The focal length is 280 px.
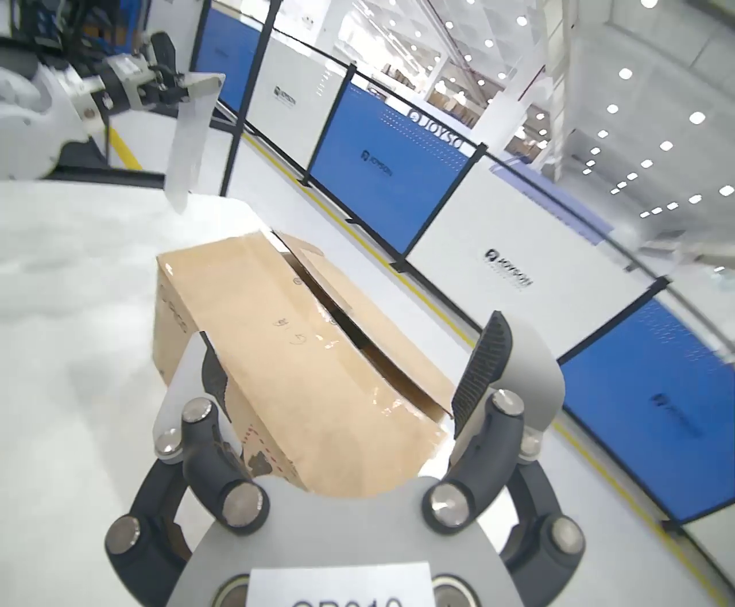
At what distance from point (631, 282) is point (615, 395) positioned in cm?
79.5

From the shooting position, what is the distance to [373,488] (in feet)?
0.688

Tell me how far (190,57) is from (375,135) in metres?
2.993

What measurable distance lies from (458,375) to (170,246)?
1708 millimetres

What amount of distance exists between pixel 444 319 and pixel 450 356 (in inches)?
17.19

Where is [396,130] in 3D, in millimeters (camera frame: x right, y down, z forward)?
(357, -1597, 2313)

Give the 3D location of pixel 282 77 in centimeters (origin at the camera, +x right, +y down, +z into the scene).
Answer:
(-78.3, -257.9, 282.0)

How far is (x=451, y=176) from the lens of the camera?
2155 mm

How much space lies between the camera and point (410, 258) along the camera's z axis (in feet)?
8.414

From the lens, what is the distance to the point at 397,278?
2379 mm

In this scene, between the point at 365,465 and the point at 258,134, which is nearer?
the point at 365,465

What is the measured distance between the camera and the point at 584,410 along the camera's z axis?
2.008 m

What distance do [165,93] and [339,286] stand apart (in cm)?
33.3

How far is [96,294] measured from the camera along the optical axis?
40.6 centimetres

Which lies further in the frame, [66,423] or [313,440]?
[66,423]

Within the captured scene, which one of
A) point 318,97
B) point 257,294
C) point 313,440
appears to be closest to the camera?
point 313,440

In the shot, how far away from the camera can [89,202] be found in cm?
51.7

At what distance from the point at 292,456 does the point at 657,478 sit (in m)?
2.894

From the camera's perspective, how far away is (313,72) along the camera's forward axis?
8.549 ft

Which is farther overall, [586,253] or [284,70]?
[284,70]

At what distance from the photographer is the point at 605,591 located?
1148 mm

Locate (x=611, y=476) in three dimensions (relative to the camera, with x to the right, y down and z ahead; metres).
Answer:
(1.797, 1.099, 1.843)

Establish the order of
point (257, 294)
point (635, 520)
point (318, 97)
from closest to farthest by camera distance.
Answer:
point (257, 294), point (635, 520), point (318, 97)
